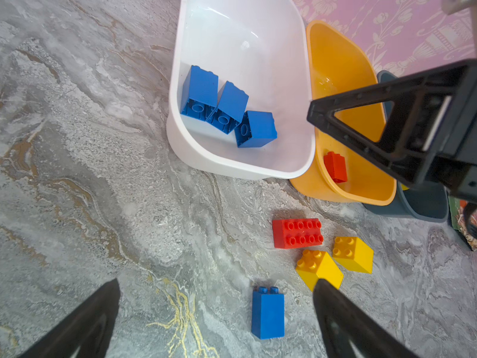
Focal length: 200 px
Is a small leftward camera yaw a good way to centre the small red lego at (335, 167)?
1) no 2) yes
1
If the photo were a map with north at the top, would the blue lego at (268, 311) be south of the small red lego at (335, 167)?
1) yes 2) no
1
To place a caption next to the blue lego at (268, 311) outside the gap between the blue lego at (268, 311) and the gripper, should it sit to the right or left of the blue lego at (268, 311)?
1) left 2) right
2
